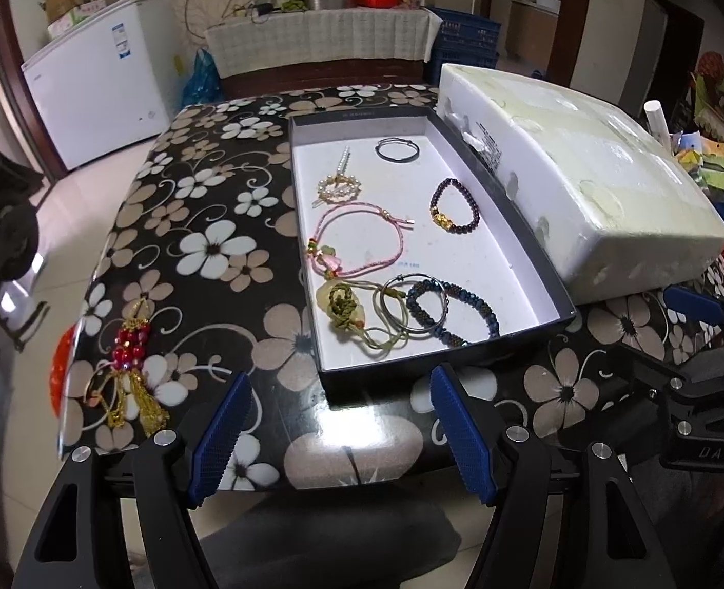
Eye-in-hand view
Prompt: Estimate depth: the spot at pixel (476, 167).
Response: 10.6in

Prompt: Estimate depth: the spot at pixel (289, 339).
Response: 8.2in

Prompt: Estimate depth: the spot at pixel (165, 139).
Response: 14.9in

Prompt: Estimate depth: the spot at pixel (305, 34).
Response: 46.3in

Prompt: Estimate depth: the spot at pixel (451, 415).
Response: 3.7in

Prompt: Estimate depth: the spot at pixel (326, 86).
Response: 57.5in

